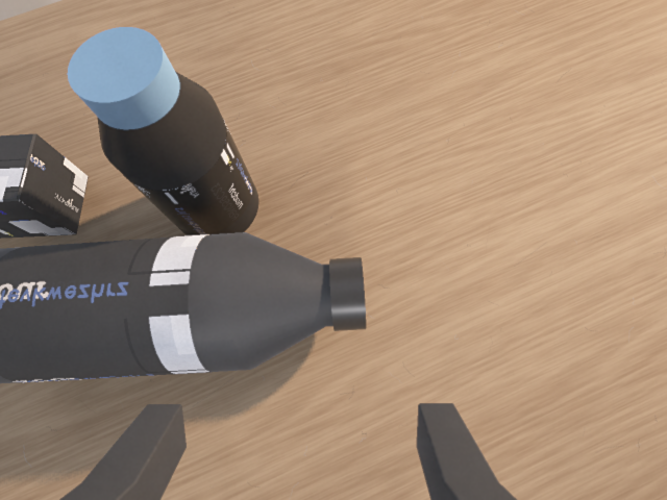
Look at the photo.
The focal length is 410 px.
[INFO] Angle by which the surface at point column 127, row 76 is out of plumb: 90 degrees
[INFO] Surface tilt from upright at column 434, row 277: 90 degrees
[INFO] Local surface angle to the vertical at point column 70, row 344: 52 degrees
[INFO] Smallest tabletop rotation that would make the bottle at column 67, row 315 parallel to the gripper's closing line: 3 degrees
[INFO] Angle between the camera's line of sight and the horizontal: 70 degrees
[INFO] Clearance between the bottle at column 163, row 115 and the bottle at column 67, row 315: 0.4 in
